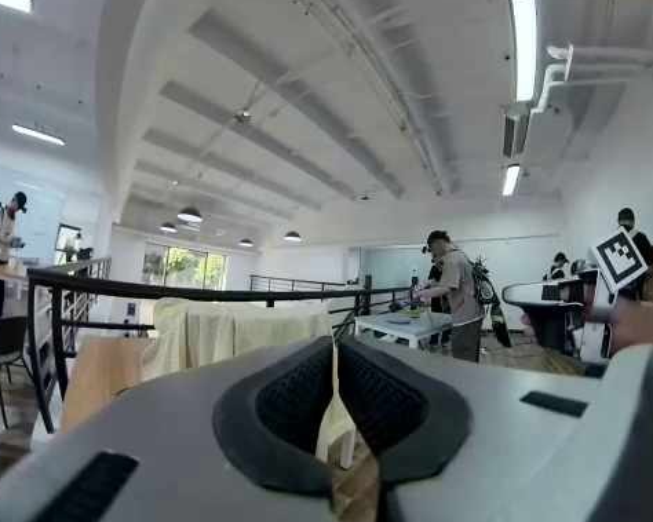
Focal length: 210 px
**How much more distant from the viewpoint is point 389,212 than point 378,175?**
1.32 m

**How far away from the viewer does point 181,92 sit?**
2.30 m

**Which one is more distant from the lens: point 302,165 or point 259,245?**
point 259,245

**Pick the nearer of point 287,248 and point 221,87.**
point 221,87

**How much distance lies between point 287,248 and point 259,245, point to point?**
1.10 m

**Distance from point 389,212 to point 302,165?**
2.88 m

